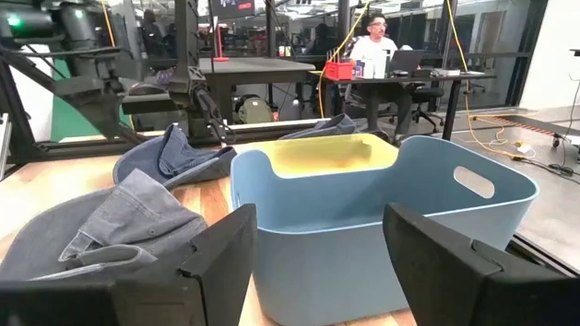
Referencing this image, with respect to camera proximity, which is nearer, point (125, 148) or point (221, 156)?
point (221, 156)

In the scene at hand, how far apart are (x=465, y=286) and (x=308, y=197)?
0.33 m

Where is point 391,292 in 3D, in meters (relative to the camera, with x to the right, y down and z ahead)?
(0.088, 0.112, 0.255)

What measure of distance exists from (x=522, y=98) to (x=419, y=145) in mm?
5342

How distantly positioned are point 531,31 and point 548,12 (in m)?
0.28

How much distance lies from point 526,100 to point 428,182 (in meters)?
5.30

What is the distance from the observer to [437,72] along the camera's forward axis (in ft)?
9.05

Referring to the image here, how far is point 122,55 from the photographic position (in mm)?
498

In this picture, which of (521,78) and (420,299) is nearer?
(420,299)

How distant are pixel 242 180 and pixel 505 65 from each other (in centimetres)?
541.6

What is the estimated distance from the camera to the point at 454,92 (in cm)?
298.3

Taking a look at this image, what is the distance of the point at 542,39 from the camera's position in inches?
160.41

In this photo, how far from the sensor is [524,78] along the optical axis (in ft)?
14.40

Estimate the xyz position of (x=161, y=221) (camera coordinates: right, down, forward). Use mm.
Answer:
(-168, 77, 393)

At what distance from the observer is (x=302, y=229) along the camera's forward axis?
39.9cm

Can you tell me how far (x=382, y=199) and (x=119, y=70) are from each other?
464mm

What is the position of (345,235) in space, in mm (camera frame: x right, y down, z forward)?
(38, 50, 206)

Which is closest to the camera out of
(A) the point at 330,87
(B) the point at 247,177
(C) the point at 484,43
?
(B) the point at 247,177

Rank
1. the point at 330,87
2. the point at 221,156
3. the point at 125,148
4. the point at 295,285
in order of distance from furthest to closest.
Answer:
the point at 330,87, the point at 125,148, the point at 221,156, the point at 295,285

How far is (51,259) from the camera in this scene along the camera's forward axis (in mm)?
336

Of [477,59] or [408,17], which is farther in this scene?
[477,59]

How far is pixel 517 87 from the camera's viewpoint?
4474mm

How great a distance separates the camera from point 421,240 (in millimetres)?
79
